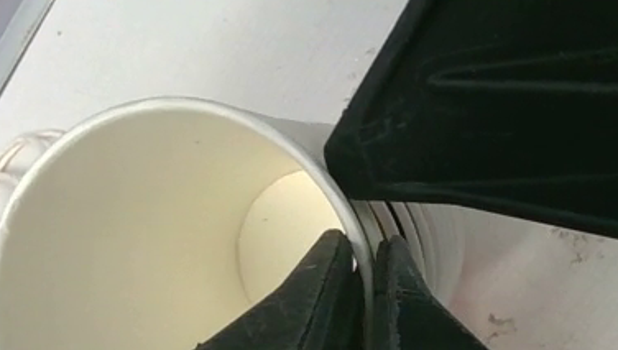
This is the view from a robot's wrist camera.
How far into the scene is point 250,91, counting from the camera?
=> The camera is 43.2 centimeters from point 250,91.
Find the distance between point 133,61 and the camera.
=> About 46.2 centimeters.
Answer this for the image: point 32,222 closer to the camera than point 470,89? (Y/N)
=> N
Can you tell how far point 493,148 is from the camera?
=> 11.8 centimeters or so.
Not the pixel distance, the real one: how far is point 470,89 from point 477,53?
=> About 0.6 centimeters apart.
How far does point 558,237 lie from the point of view of this shot?
=> It's about 36.5 centimeters away.
Checking: how far is point 133,61 from point 493,148?
=> It comes to 37.8 centimeters.
